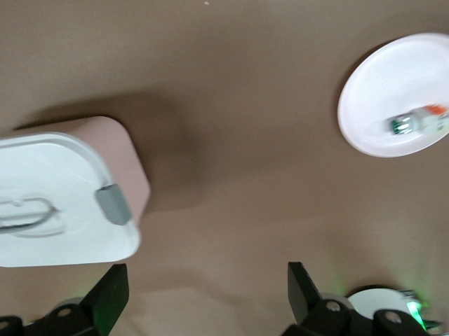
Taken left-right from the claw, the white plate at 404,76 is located 27.8 centimeters right.
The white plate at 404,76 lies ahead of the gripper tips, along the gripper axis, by 25.3 centimeters.
